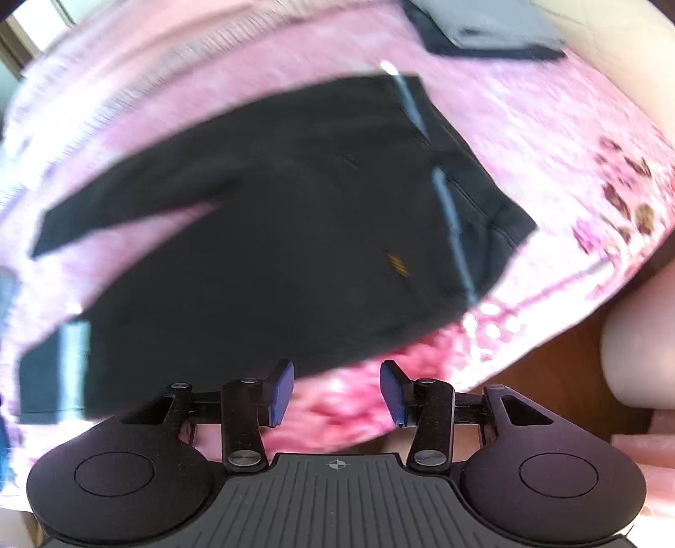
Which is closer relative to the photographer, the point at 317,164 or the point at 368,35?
the point at 317,164

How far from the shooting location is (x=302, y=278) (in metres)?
0.319

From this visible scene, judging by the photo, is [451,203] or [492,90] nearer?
[451,203]

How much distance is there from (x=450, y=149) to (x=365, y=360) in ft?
0.955

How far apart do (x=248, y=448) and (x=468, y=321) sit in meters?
0.288

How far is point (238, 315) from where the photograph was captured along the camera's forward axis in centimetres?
32.0

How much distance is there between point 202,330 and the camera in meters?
0.322

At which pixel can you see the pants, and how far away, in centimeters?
[295, 219], 33.8 centimeters

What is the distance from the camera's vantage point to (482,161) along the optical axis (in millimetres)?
384

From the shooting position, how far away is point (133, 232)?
405 millimetres

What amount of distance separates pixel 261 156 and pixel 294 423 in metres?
0.357

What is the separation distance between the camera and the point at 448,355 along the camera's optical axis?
302mm

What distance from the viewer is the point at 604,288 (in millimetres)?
302

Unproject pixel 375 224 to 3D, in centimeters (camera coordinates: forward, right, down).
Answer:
(33.1, 3.8, -7.2)

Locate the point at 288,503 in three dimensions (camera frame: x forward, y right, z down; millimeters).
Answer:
(45, -9, 37)

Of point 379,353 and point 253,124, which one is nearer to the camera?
point 379,353

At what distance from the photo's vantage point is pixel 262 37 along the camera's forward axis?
553mm

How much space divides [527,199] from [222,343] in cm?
42.1
